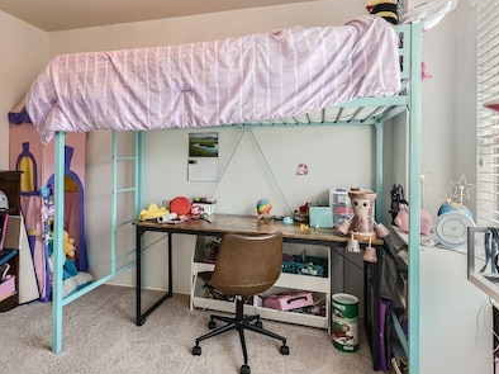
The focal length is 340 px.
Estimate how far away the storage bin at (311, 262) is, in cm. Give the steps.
Edge pixels: (297, 263), (327, 263)
Actual size ~ 23.3 cm
Size in pixels = 327 - 297 = 30 px
Depth = focal length * actual size / size in pixels = 340 * 23.3 / 30 = 264.1 cm
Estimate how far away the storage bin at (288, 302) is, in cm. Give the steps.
Edge pixels: (262, 304), (313, 299)
Actual size ~ 40.1 cm
Size in pixels = sqrt((313 - 262)**2 + (304 - 299)**2) = 51 px
Depth = focal length * actual size / size in pixels = 340 * 40.1 / 51 = 267.3 cm
